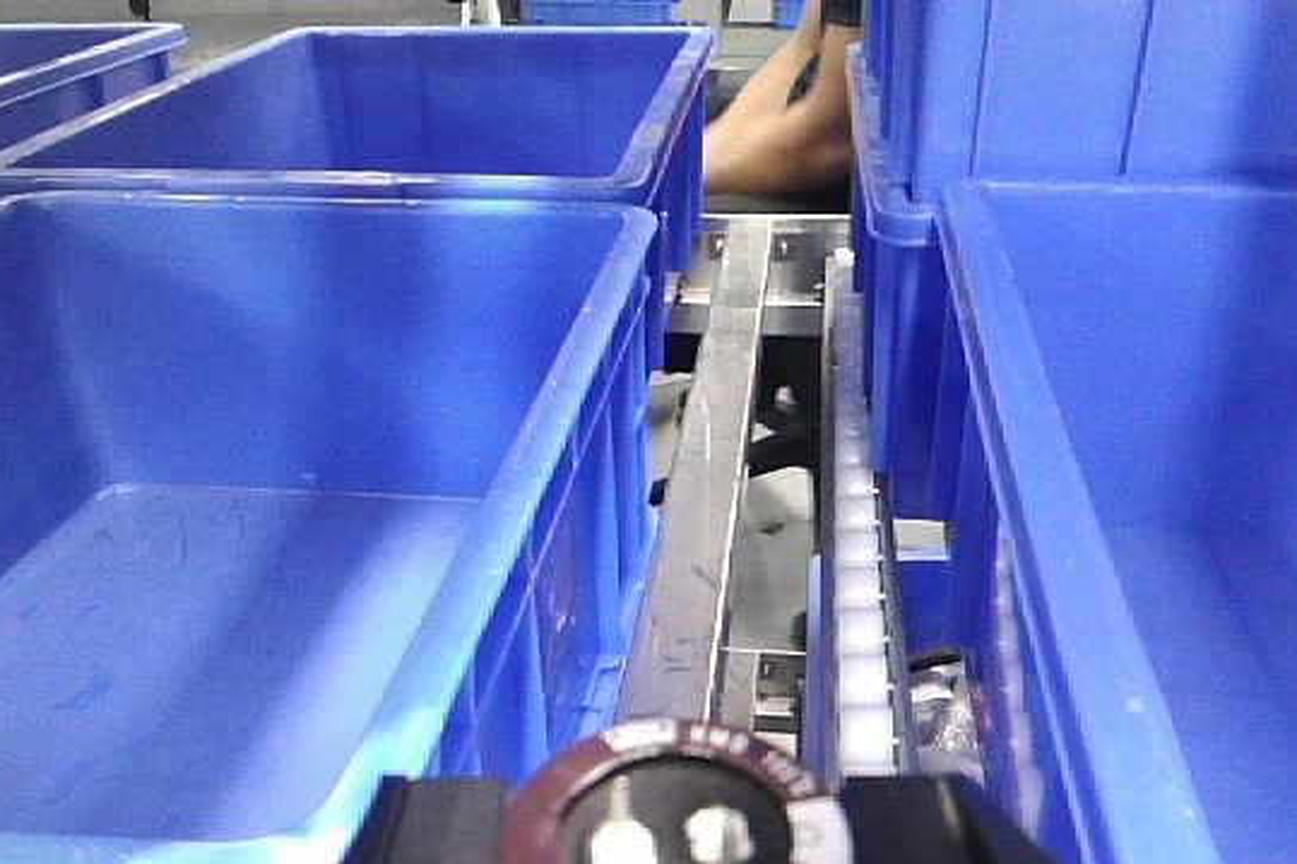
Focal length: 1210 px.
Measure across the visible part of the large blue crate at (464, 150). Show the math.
Actual size ≈ 41.8 cm
Opposite edges: (66, 127), (700, 164)
Size in pixels = √((700 - 66)² + (164 - 127)²) = 635 px
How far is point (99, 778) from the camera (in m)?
0.48
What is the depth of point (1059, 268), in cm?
56.0
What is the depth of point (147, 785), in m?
0.47
